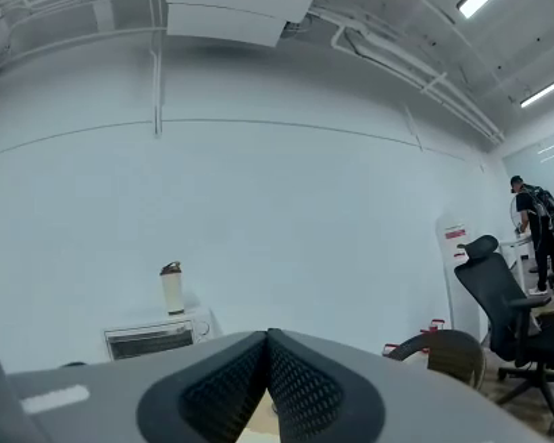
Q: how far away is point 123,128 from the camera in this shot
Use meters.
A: 1.045 meters
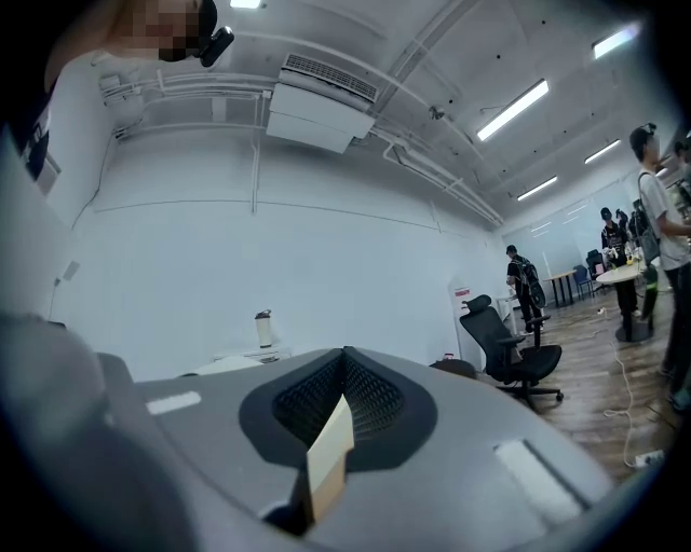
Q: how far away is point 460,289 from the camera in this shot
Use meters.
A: 1.949 meters
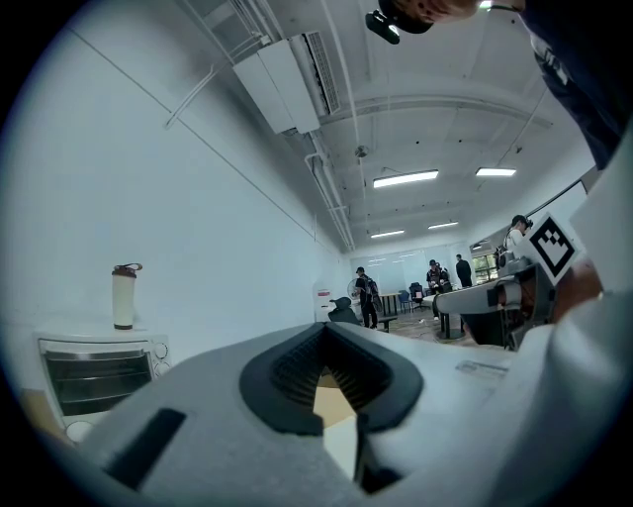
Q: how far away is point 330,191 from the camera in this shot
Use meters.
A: 2.610 meters
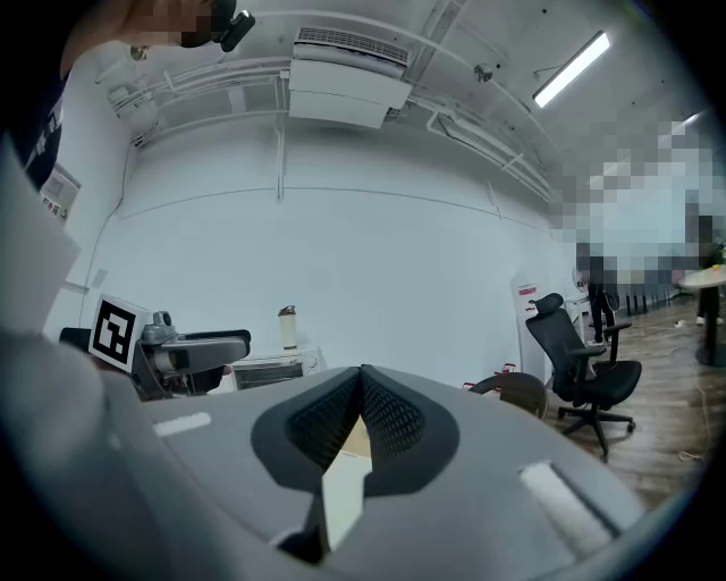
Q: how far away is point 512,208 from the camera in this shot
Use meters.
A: 2.081 meters
